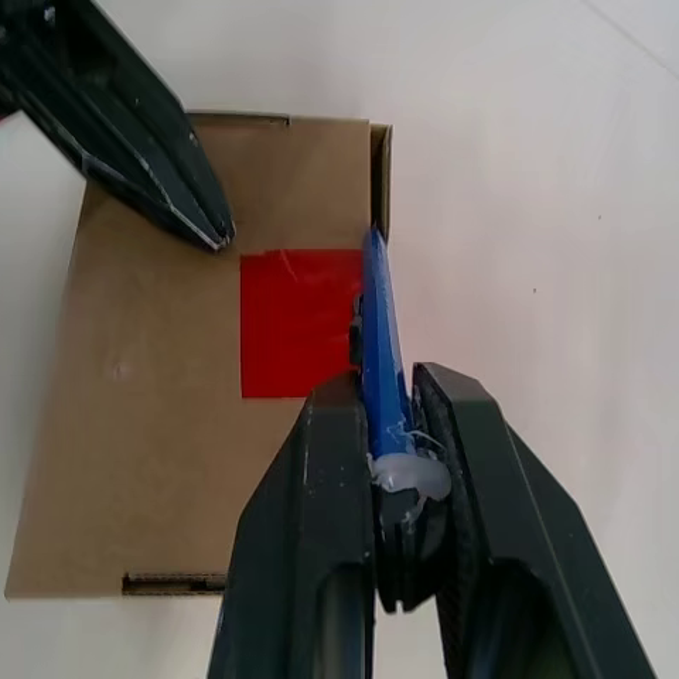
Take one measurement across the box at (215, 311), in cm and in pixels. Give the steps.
Actual size ≈ 13.5 cm
Edges: (160, 593), (255, 116)
Apparent size = √((255 - 160)² + (593 - 116)²) = 486 px
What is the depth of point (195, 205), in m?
0.148
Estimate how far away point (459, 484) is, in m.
0.065
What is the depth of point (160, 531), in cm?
12.7
